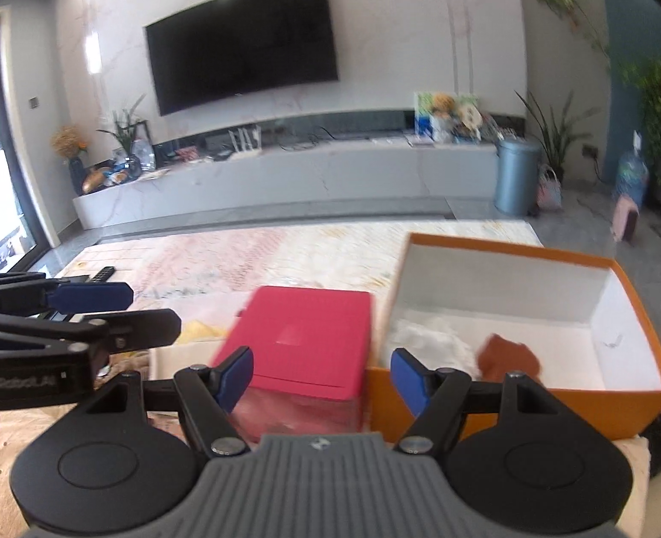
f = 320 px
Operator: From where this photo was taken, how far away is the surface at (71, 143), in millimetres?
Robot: about 1679 millimetres
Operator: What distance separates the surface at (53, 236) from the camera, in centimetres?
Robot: about 184.9 centimetres
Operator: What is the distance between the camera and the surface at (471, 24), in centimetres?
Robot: about 128.0 centimetres
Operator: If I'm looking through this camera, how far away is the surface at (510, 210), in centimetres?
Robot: about 148.3 centimetres
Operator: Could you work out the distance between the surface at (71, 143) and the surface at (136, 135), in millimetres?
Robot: about 617 millimetres
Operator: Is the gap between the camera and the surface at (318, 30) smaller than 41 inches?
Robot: nope
